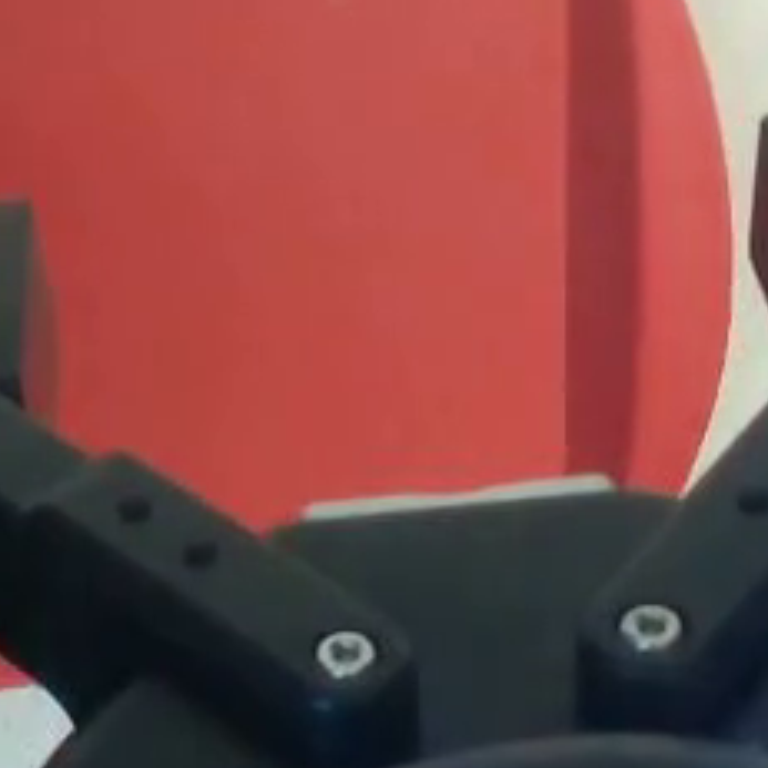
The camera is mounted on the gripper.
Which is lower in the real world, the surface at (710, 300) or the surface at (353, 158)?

surface at (353, 158)

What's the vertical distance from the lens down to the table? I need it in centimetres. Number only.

41.9

